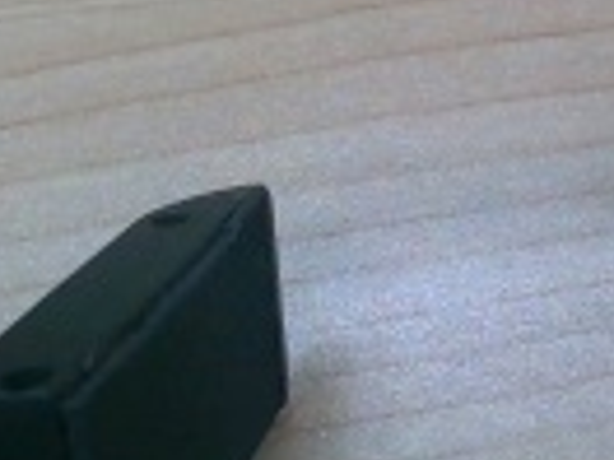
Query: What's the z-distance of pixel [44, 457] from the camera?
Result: 0.068 meters
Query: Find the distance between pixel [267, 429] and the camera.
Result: 0.108 meters
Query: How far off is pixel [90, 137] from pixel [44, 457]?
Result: 0.069 meters
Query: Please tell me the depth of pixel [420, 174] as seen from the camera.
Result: 0.121 meters
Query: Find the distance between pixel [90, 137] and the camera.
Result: 0.132 meters
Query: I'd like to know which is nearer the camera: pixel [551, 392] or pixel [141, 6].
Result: pixel [551, 392]
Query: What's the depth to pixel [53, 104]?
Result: 0.135 meters
